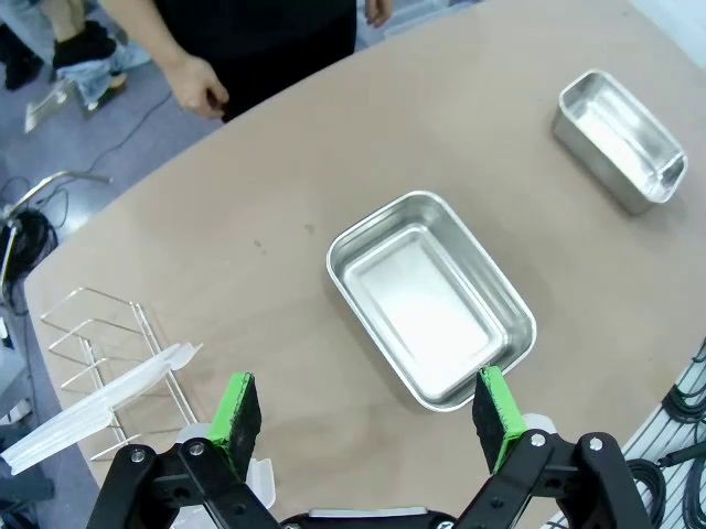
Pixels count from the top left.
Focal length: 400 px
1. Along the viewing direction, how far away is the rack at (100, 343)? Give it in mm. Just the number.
395
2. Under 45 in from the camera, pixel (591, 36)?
Yes
